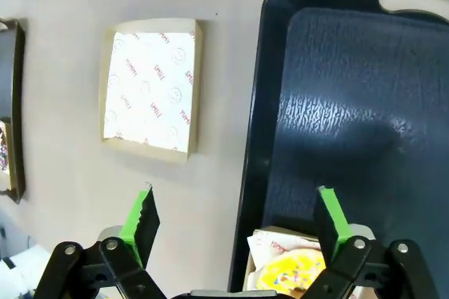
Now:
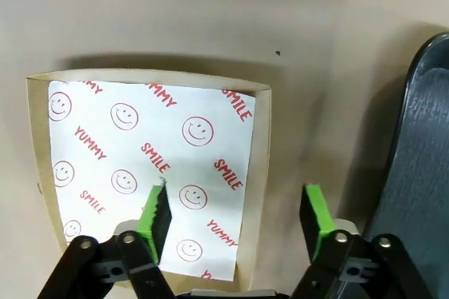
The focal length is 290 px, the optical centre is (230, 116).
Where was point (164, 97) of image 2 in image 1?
[165, 38]
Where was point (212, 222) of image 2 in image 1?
[182, 111]
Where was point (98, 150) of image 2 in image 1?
[134, 71]
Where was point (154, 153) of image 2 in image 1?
[159, 70]
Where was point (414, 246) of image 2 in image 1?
[323, 149]
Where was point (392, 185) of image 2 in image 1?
[287, 87]
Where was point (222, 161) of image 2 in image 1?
[188, 72]
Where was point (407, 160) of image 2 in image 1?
[295, 69]
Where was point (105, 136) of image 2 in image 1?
[138, 62]
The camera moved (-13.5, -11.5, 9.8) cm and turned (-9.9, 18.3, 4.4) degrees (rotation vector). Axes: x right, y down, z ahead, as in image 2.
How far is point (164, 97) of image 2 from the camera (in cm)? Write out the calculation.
Same point in image 1: (165, 38)
Lens distortion: small
Corrected for the turn = (165, 38) rotated by (9.9, -18.3, -4.4) degrees = (37, -25)
Parallax in x = 37 - 164 = -127 px
Pixels from centre = 37 - 230 = -193 px
Depth = (focal length * move right - pixels from centre * move ahead) / parallax = (290 * (-13.5) - (-193) * 9.8) / (-127) = (-3915 - (-1891.4)) / (-127) = -2023.6 / (-127) = 15.9 cm
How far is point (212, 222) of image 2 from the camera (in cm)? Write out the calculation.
Same point in image 1: (182, 111)
Lens distortion: too large to triangulate
Estimated depth ~ 17.4 cm
